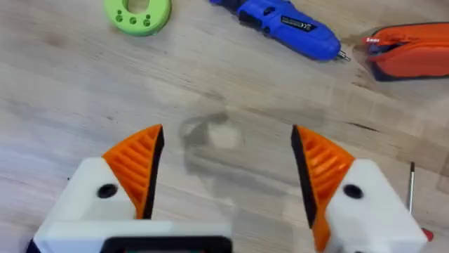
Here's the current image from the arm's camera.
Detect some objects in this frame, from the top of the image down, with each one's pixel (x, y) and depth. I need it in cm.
blue electric screwdriver: [279, 20]; 34.8 cm
green plastic ring: [149, 22]; 36.0 cm
orange zipper pouch: [417, 50]; 32.1 cm
red screwdriver: [429, 235]; 40.2 cm

